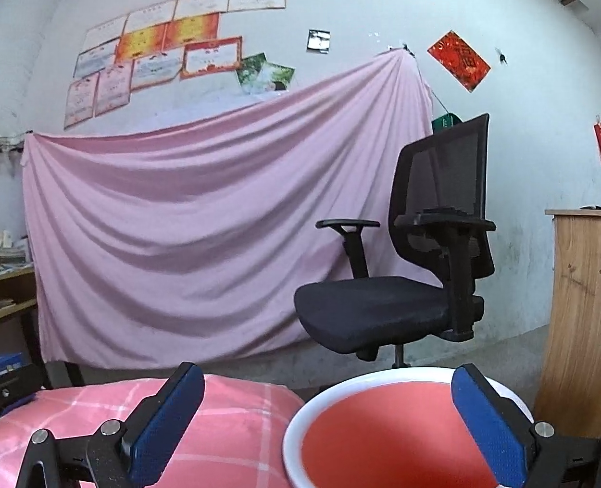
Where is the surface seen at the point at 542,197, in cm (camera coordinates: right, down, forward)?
(140.0, -32.6, 129.3)

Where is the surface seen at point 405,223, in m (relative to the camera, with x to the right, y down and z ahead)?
(0.178, -0.038, 0.482)

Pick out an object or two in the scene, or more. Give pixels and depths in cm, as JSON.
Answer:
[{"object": "cloth", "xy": [231, 440], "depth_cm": 24.7}]

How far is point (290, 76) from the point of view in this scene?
1147 millimetres

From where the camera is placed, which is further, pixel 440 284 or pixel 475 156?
pixel 440 284

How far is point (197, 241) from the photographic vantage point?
105.4 centimetres

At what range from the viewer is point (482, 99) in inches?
48.79

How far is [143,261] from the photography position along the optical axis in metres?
1.032

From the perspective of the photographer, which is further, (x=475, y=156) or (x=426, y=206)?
(x=426, y=206)

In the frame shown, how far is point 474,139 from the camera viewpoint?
658mm

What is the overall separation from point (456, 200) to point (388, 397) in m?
0.571

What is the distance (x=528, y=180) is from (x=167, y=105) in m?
1.867

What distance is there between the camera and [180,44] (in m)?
1.092

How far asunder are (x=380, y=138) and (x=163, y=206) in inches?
35.34

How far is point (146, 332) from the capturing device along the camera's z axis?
1031 mm

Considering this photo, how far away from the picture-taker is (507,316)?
128.0 cm

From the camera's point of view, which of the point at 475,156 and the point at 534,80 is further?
the point at 534,80

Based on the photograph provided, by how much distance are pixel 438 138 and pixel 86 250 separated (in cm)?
136.7
